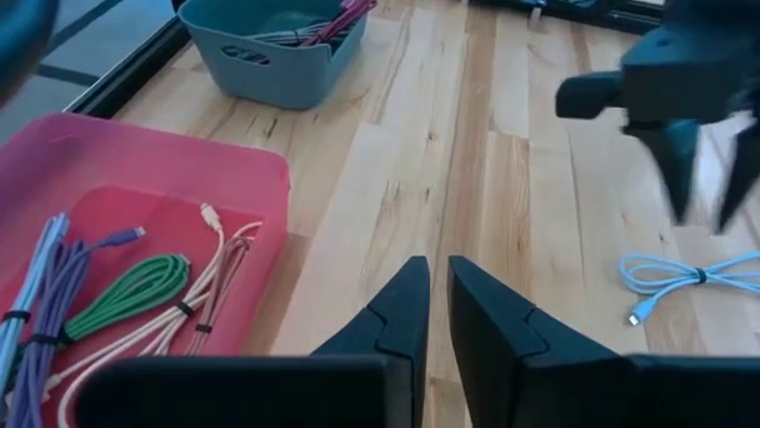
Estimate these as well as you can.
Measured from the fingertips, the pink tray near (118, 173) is 318 mm away.
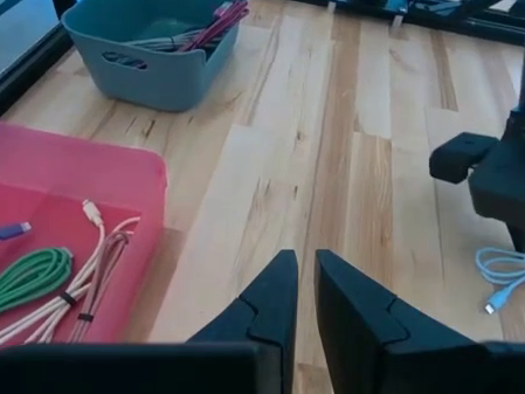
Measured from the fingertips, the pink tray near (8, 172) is 315 mm away.
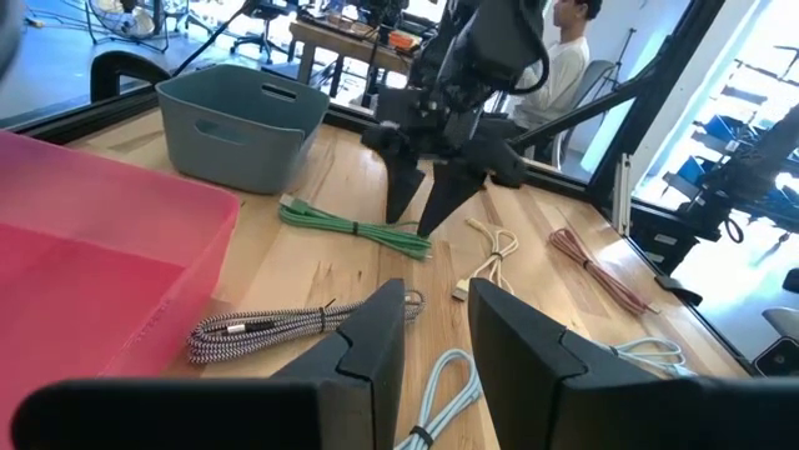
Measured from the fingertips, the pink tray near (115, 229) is 262 mm away.
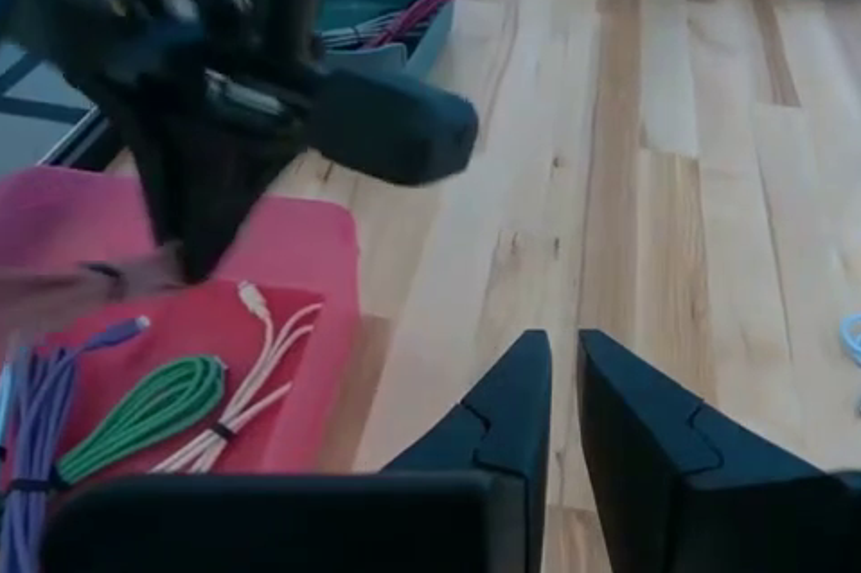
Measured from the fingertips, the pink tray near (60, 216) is 324 mm away.
